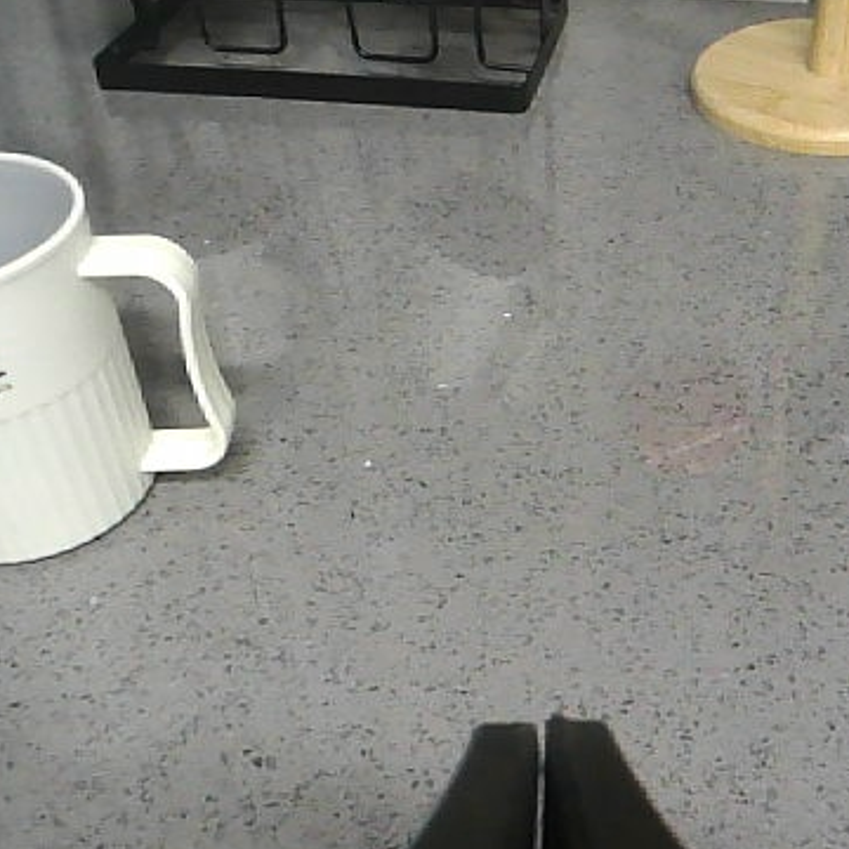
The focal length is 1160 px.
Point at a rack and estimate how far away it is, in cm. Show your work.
Location: (463, 48)
Endpoints: (102, 50), (553, 50)
Span in pixels = 553 - 102 = 451 px
True span ~ 23.1 cm
Depth = focal length * true span / span in pixels = 1160 * 23.1 / 451 = 59.4 cm
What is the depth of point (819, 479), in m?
0.379
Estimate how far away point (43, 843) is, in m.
0.290
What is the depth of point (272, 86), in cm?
58.7
